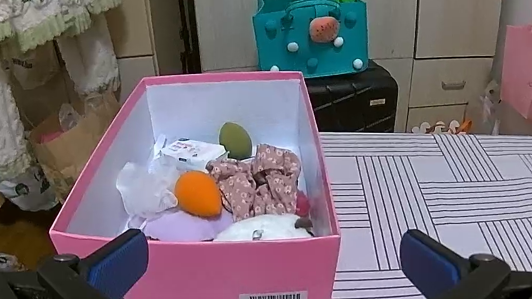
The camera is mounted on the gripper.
Q1. After setting the jaws for the orange egg-shaped sponge and then reaching for the teal felt bag at <312, 39>, is the jaw gap too wide or too narrow?
A. too narrow
B. too wide
A1. A

Q2. Would the teal felt bag at <312, 39> take up more room on the table than the orange egg-shaped sponge?
A. no
B. yes
A2. B

Q3. Suppose the image is rotated 180 degrees. Which of the floral scrunchie or the white plush would end up nearer the top edge?
A. the floral scrunchie
B. the white plush
A3. B

